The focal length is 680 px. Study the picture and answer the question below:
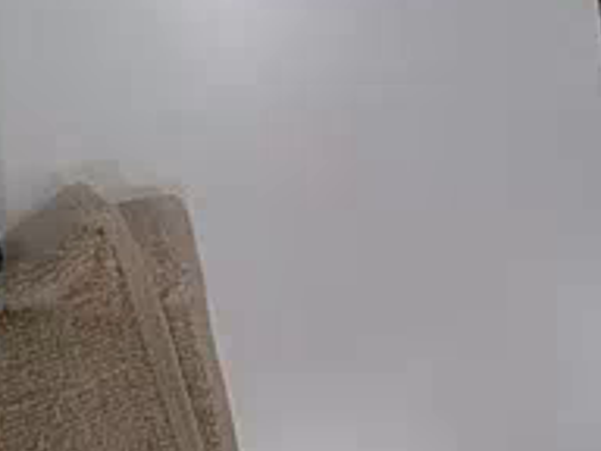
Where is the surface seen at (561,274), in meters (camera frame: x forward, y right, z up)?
(0.375, 0.136, -0.027)

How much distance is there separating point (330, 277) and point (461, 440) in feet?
0.363

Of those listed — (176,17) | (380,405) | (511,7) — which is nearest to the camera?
(176,17)

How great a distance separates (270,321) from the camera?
26.5 cm

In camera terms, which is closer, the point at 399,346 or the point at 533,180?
the point at 399,346

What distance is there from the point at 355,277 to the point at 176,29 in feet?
0.402

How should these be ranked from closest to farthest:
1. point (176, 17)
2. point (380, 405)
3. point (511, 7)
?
point (176, 17)
point (380, 405)
point (511, 7)

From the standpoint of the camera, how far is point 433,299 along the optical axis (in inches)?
12.51

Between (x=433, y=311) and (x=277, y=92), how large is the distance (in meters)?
0.124

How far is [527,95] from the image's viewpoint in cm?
36.1

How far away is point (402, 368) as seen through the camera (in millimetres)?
305

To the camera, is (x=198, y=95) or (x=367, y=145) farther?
(x=367, y=145)

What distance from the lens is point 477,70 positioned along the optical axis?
340mm

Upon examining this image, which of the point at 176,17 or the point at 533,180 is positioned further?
the point at 533,180

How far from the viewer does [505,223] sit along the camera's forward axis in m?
0.350

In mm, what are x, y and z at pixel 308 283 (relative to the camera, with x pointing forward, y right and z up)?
(277, 2, -24)

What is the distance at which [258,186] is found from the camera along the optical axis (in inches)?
10.42

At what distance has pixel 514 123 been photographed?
35.5 centimetres

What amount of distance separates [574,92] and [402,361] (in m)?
0.180

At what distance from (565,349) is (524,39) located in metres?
0.161

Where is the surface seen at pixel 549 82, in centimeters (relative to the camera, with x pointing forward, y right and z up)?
(37.1, 12.6, 7.2)

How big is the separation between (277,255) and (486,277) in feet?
0.403

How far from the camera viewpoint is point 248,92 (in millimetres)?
264
